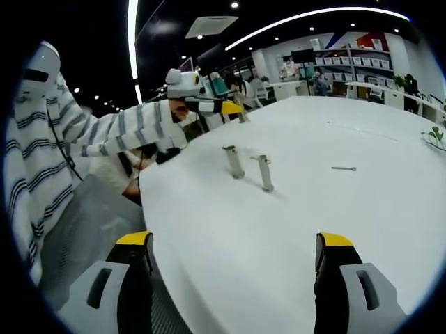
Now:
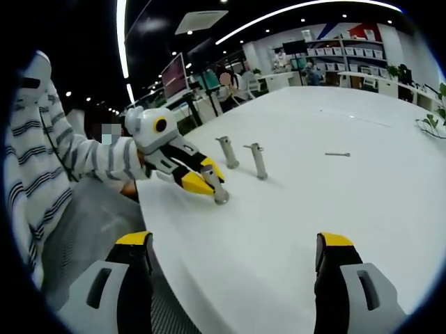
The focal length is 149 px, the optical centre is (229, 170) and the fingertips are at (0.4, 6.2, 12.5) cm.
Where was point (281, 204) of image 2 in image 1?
[285, 218]
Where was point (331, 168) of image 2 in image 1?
[336, 181]
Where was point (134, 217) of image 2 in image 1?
[135, 218]
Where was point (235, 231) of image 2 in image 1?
[237, 240]
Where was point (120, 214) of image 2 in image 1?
[121, 215]
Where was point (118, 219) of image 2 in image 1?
[119, 219]
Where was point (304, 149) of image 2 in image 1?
[311, 162]
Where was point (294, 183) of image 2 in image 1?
[299, 196]
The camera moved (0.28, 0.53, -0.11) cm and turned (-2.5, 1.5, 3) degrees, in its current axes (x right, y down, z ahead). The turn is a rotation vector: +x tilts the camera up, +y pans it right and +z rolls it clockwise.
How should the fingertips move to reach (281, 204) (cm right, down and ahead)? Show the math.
Match in image 1: (285, 218)
Lens distortion: small
With the camera's turn undone = (285, 218) rotated by (2.5, -1.5, -3) degrees = (282, 208)
Shift in y = 208 - 204 = 4 px, too small to triangulate
Depth by eye ≈ 19.2 cm
Right of the camera ≈ 7.1 cm
Down from the camera ≈ 4.7 cm
Offset = (right, down, depth) - fingertips = (7.1, 4.7, 19.2) - (0.4, 6.2, 12.5) = (6.7, -1.5, 6.7) cm
Between the fingers? no
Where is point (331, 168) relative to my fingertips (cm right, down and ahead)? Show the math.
Match in image 1: (336, 181)
Lens distortion: too large to triangulate
Depth by eye ≈ 20.8 cm
Right of the camera ≈ 17.0 cm
Down from the camera ≈ -0.4 cm
Offset = (right, down, depth) - fingertips = (17.0, -0.4, 20.8) - (0.4, 6.2, 12.5) = (16.6, -6.6, 8.3) cm
Between the fingers? no
